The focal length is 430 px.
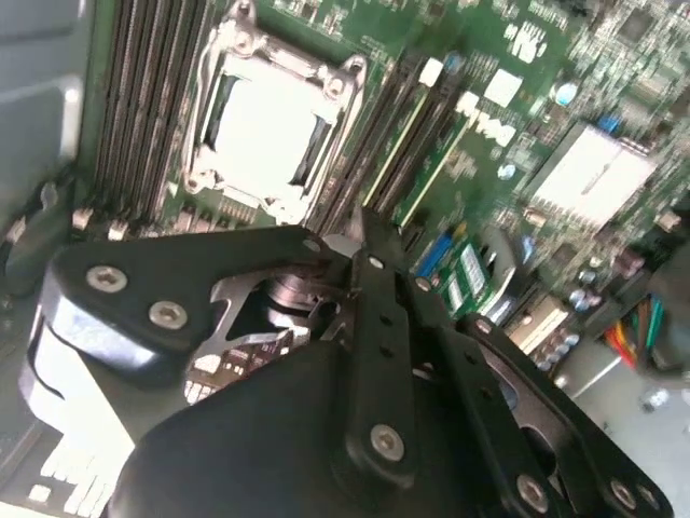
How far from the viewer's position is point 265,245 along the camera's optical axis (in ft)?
0.366

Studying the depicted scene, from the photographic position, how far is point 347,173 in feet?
0.747

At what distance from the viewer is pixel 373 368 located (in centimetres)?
8.0

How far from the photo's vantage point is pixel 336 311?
119mm

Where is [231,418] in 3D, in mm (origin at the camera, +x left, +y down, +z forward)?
(17, 25, 66)

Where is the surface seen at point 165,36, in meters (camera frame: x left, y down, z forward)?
(0.082, -0.101, 0.196)

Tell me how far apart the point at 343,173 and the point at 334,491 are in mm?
184

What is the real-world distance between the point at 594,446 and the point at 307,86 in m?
0.178

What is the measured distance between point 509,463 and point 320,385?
3.5cm

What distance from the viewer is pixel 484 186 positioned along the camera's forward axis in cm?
22.9

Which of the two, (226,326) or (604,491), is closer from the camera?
(604,491)

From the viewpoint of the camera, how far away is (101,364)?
0.071 m

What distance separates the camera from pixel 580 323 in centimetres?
26.6

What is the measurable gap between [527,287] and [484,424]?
19.7cm

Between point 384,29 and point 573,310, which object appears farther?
point 573,310

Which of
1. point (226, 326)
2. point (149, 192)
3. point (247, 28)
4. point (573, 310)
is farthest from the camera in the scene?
point (573, 310)

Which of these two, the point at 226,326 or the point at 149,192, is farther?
the point at 149,192

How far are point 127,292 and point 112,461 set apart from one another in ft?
0.093

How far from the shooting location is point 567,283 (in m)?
0.259

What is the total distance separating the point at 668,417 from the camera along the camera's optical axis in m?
0.214

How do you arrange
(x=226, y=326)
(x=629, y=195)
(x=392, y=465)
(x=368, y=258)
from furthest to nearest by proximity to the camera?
(x=629, y=195) > (x=368, y=258) > (x=226, y=326) > (x=392, y=465)

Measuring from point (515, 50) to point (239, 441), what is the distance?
20.1cm

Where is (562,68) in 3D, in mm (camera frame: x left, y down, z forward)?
(-101, -86, 195)
